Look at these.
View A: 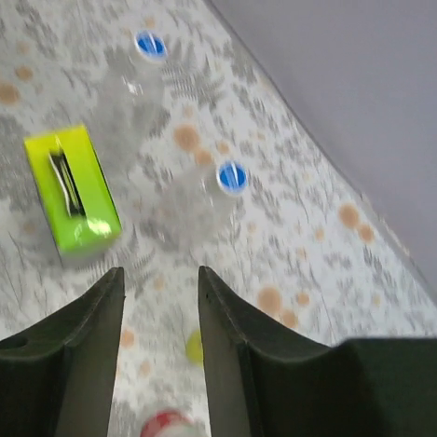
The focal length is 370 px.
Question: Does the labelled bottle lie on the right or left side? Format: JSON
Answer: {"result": "left"}

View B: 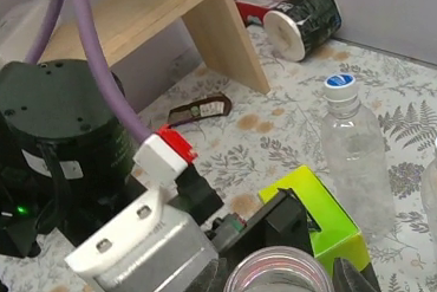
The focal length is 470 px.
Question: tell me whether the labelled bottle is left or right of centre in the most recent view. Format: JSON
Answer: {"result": "right"}

